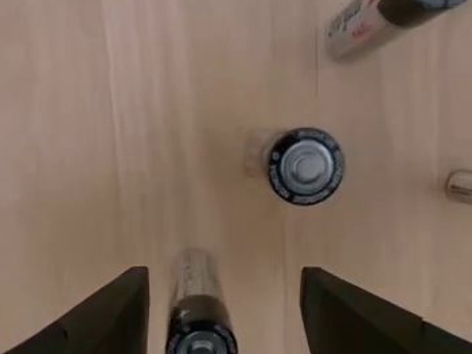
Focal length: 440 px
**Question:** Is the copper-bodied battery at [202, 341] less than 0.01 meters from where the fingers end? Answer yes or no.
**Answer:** No.

